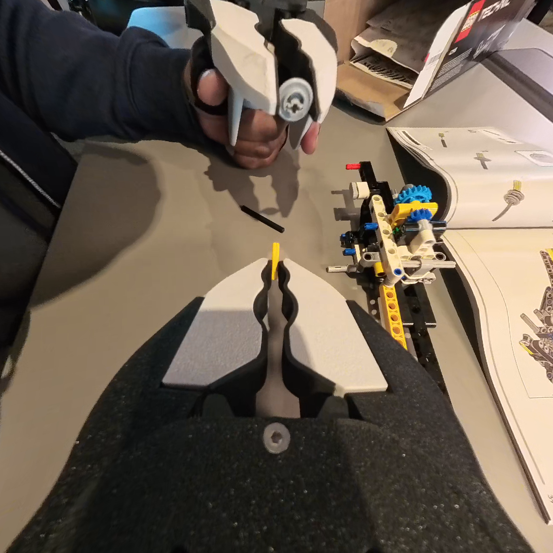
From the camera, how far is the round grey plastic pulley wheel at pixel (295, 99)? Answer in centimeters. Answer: approximately 11cm
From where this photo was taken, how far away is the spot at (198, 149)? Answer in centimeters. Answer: approximately 26cm
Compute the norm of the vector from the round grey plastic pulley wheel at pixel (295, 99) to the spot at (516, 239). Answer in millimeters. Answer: approximately 211mm
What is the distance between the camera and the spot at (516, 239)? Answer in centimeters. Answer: approximately 19cm
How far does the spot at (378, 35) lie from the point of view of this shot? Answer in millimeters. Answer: approximately 331mm
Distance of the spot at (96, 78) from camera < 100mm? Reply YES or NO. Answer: NO
